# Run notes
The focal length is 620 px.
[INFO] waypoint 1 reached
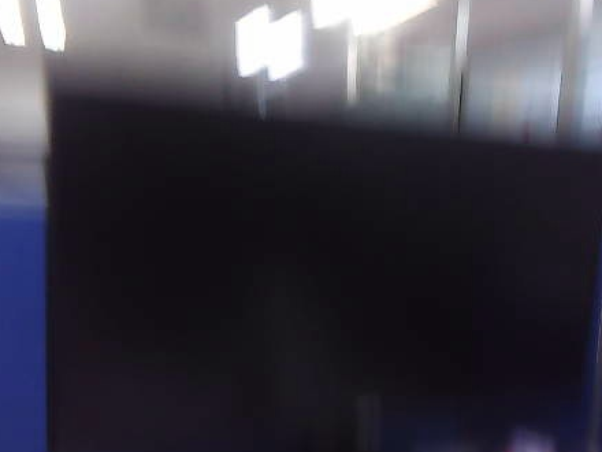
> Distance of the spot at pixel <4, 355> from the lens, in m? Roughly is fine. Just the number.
0.63
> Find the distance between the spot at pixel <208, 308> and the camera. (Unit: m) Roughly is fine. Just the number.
0.56
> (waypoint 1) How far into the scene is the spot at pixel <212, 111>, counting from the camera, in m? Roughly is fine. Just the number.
0.54
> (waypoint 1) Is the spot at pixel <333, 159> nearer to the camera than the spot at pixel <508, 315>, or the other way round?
spot at pixel <333, 159>
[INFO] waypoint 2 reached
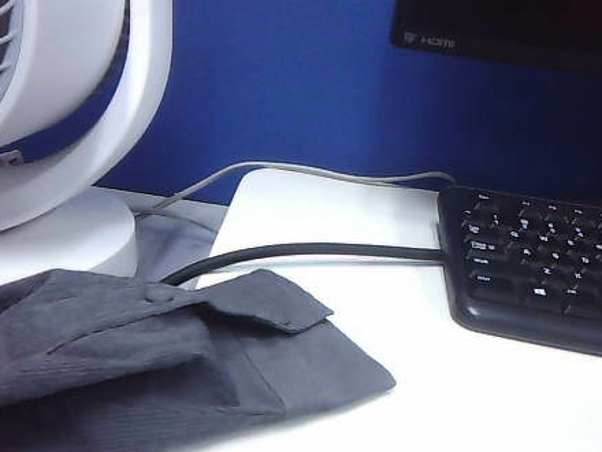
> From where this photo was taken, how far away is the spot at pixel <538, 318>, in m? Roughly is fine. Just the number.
0.34
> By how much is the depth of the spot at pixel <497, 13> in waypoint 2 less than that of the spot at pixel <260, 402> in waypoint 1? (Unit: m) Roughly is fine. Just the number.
0.21
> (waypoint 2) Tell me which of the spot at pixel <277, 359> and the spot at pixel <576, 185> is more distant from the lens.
spot at pixel <576, 185>
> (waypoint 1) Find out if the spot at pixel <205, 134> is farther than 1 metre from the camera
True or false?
False
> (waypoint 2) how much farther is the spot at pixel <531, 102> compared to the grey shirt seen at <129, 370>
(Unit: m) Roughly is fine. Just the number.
0.30
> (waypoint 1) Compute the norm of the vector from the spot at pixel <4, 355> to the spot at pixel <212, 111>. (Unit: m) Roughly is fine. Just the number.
0.33
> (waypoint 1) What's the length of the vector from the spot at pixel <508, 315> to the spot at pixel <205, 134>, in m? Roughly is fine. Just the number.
0.39
